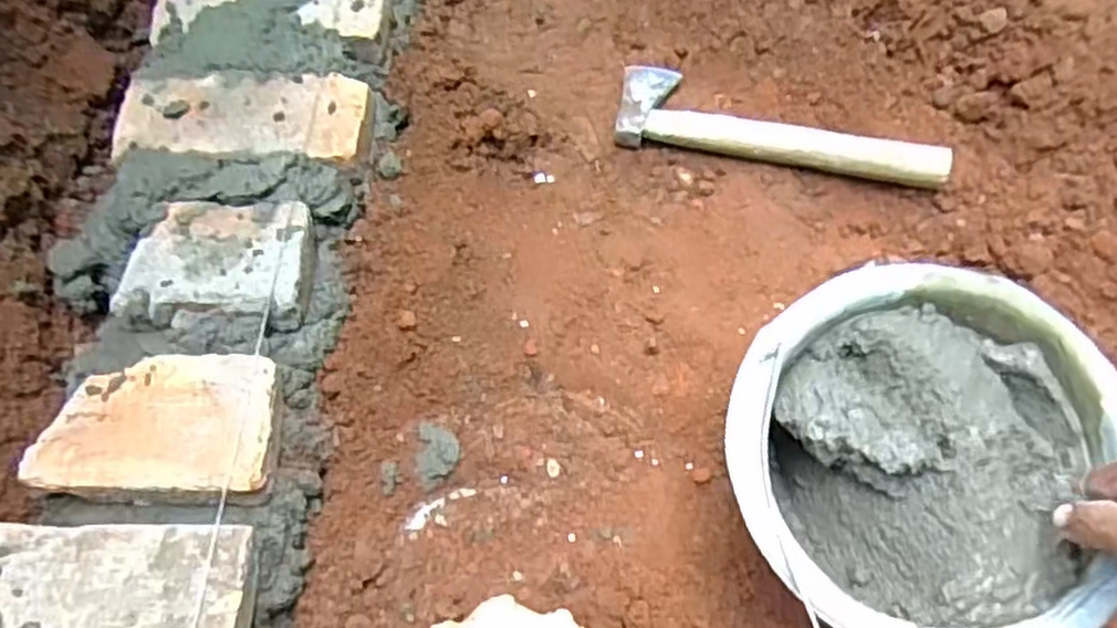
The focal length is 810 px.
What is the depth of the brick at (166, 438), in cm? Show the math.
Opposite edges: (24, 451), (277, 458)
Actual span ~ 19.7 cm
Span in the image = sqrt((277 - 24)**2 + (458 - 451)**2) = 253 px
Depth = focal length * actual span / span in the image = 810 * 19.7 / 253 = 63.1 cm
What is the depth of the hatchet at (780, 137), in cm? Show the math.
Opposite edges: (618, 106), (953, 153)
Actual span ~ 32.8 cm
Span in the image = sqrt((953 - 618)**2 + (153 - 106)**2) = 338 px
Depth = focal length * actual span / span in the image = 810 * 32.8 / 338 = 78.6 cm
